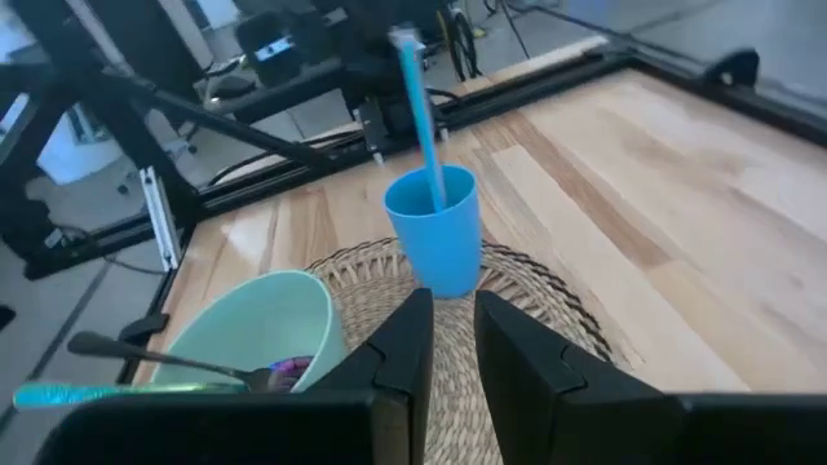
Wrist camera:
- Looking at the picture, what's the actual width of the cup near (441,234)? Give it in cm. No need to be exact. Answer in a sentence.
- The real-world width of the cup near (441,234) is close to 7 cm.
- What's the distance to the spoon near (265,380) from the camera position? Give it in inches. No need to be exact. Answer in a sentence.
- The estimated depth of the spoon near (265,380) from the camera is 12 in.
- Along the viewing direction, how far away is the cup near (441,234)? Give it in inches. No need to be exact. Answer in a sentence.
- Measured from the camera, the cup near (441,234) is 13 in away.
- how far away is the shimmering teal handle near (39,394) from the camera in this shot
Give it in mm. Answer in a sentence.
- Relative to the camera, the shimmering teal handle near (39,394) sits at a depth of 281 mm.
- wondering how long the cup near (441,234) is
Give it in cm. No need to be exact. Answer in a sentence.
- The actual length of the cup near (441,234) is close to 10 cm.
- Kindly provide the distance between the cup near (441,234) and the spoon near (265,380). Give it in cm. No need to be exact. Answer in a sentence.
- The Euclidean distance from the cup near (441,234) to the spoon near (265,380) measures 17 cm.
